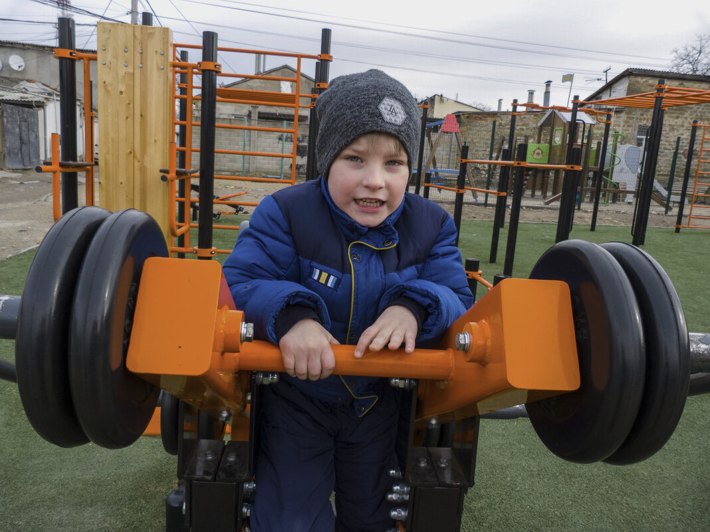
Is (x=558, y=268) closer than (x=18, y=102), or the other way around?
(x=558, y=268)

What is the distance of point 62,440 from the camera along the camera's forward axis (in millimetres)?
774

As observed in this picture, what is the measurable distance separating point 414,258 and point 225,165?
60.0 ft

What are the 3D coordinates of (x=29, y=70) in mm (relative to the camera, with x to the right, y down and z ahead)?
(-15014, -9048, 24547)

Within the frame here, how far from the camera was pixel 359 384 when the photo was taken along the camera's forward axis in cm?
119

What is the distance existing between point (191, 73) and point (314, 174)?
4.34ft

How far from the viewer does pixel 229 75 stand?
4891 mm

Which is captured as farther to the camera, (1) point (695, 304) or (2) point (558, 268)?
(1) point (695, 304)

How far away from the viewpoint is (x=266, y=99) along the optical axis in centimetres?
574

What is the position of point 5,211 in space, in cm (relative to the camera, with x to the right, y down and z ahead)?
(-524, -82, 798)

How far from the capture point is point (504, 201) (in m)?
5.74

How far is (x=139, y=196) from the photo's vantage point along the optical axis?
3.91m

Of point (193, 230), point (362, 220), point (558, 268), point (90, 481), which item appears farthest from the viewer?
point (193, 230)

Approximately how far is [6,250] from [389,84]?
507cm

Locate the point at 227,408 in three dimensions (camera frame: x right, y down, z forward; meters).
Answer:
(-0.26, 0.29, 1.09)

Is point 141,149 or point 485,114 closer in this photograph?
point 141,149

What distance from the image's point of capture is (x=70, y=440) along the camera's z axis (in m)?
0.79

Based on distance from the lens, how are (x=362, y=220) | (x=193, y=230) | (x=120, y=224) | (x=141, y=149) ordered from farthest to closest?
1. (x=193, y=230)
2. (x=141, y=149)
3. (x=362, y=220)
4. (x=120, y=224)

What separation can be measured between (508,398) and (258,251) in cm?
62

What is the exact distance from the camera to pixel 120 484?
1.71 m

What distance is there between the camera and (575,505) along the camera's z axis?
172cm

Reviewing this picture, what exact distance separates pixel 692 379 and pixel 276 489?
0.89 m

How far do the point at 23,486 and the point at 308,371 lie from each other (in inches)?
52.0
